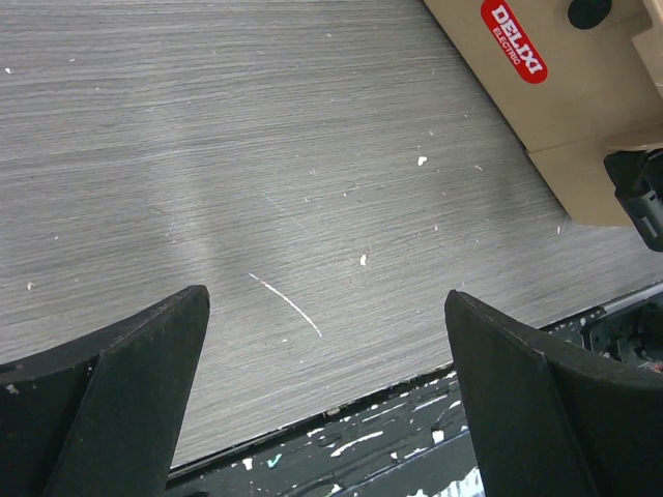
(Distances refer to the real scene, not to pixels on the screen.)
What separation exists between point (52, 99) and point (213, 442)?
0.858 feet

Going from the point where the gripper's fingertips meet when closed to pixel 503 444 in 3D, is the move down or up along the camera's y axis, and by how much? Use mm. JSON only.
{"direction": "down", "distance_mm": 31}

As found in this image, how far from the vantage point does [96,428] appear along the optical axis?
3.08 inches

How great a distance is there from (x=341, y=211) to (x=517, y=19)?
0.195 m

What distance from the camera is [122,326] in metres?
0.101

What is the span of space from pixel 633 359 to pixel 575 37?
1.236 feet

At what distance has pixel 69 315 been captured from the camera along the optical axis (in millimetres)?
265

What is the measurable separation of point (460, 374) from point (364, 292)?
0.213 m

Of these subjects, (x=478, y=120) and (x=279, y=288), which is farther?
(x=478, y=120)

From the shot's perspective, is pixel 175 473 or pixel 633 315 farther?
pixel 633 315

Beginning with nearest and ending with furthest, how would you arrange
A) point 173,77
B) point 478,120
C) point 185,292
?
point 185,292 → point 173,77 → point 478,120

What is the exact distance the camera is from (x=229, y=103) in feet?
0.986

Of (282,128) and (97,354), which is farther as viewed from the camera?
(282,128)

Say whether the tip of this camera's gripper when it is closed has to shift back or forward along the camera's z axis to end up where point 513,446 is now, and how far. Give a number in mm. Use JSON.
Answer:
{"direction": "back", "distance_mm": 55}

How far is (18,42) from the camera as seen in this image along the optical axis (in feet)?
0.825

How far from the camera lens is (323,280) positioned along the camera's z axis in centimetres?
33.1

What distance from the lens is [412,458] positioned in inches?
14.36

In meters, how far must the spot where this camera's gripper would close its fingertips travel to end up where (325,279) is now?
0.183

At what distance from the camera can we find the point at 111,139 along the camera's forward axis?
0.892 feet

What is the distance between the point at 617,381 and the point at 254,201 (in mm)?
272

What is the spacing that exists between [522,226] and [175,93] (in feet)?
1.119

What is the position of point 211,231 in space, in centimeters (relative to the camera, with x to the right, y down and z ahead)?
(-8.8, -1.4, 29.7)

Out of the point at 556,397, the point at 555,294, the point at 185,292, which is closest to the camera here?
the point at 556,397

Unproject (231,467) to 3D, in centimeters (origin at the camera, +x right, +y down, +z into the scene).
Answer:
(-7.6, 16.5, 30.6)

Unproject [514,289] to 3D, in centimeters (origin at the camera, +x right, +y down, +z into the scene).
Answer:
(18.5, 4.0, 40.9)

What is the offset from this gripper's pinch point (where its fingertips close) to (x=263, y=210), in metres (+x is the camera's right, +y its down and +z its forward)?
(-0.050, -0.047, 0.162)

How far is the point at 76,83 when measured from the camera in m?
0.263
